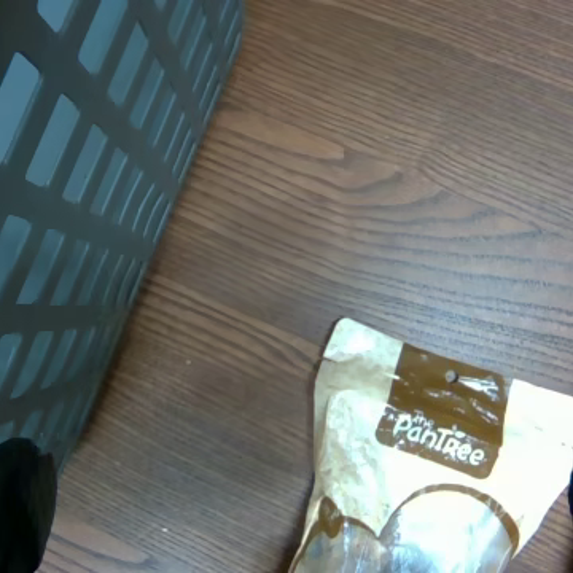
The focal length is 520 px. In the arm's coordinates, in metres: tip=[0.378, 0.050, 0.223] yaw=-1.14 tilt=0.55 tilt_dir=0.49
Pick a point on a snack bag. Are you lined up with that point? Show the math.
Snack bag: at (446, 443)
Going straight down, the gripper lands at: (306, 377)
Gap right in the picture ≈ 0.082 m
Gap up in the picture ≈ -0.035 m
Picture right, in the arm's axes = (cos(yaw), sin(yaw)) = (cos(-1.14), sin(-1.14)) = (0.418, -0.909)
Picture up, in the arm's axes = (-sin(yaw), cos(yaw)) = (0.909, 0.418)
Move = gap right × picture right + gap up × picture up = 0.082 × (0.418, -0.909) + (-0.035) × (0.909, 0.418) = (0.002, -0.089) m
New position = tip + move = (0.378, 0.050) + (0.002, -0.089) = (0.380, -0.039) m
Distance to move = √(0.002² + (-0.089)²) = 0.089 m
Lined up (within 0.02 m)? 0.089 ≥ 0.02, so no
